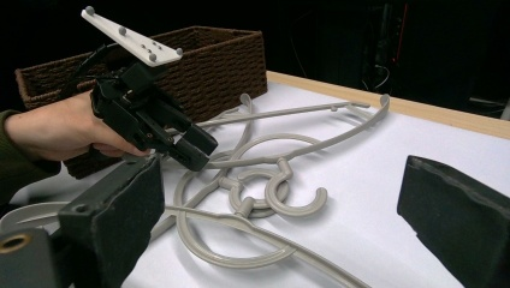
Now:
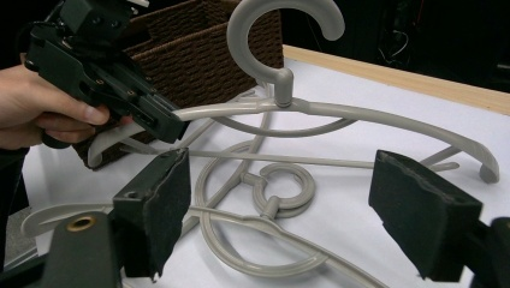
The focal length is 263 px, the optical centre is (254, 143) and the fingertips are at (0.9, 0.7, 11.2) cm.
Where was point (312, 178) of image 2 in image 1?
[287, 183]
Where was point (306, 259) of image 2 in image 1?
[274, 252]
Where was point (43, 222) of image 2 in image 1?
[22, 221]
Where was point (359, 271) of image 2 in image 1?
[327, 263]
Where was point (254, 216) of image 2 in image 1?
[228, 214]
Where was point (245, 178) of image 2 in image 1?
[224, 182]
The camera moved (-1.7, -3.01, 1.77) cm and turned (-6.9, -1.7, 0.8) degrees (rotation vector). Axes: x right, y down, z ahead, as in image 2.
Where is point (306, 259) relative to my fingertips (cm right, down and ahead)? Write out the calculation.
In image 1: (274, 252)
Lens distortion: small
Corrected for the turn = (274, 252) rotated by (6.9, 1.7, -0.8) degrees = (282, 216)
Parallax in y = 216 - 259 = -43 px
Pixels from centre = 216 - 143 = 73 px
Depth = (focal length * move down - pixels from centre * move ahead) / parallax = (263 * (-3.01) - 73 * 1.77) / (-43) = (-791.63 - 129.21) / (-43) = -920.84 / (-43) = 21.4 cm
Right of the camera ~ 4.2 cm
Down from the camera ~ 9.6 cm
Offset = (right, down, depth) - fingertips = (4.2, 9.6, 21.4) - (0.9, 0.7, 11.2) = (3.3, 8.9, 10.2) cm
Between the fingers? no
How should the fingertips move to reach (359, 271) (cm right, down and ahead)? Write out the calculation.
In image 1: (327, 263)
Lens distortion: small
Corrected for the turn = (327, 263) rotated by (6.9, 1.7, -0.8) degrees = (333, 226)
Parallax in y = 226 - 271 = -45 px
Pixels from centre = 226 - 143 = 83 px
Depth = (focal length * move down - pixels from centre * move ahead) / parallax = (263 * (-3.01) - 83 * 1.77) / (-45) = (-791.63 - 146.91) / (-45) = -938.54 / (-45) = 20.9 cm
Right of the camera = (x - centre x) * depth / focal length = (359 - 254) * 20.9 / 263 = 8.3 cm
Down from the camera = (y - centre y) * depth / focal length = (271 - 143) * 20.9 / 263 = 10.2 cm
Offset = (right, down, depth) - fingertips = (8.3, 10.2, 20.9) - (0.9, 0.7, 11.2) = (7.4, 9.5, 9.7) cm
Between the fingers? no
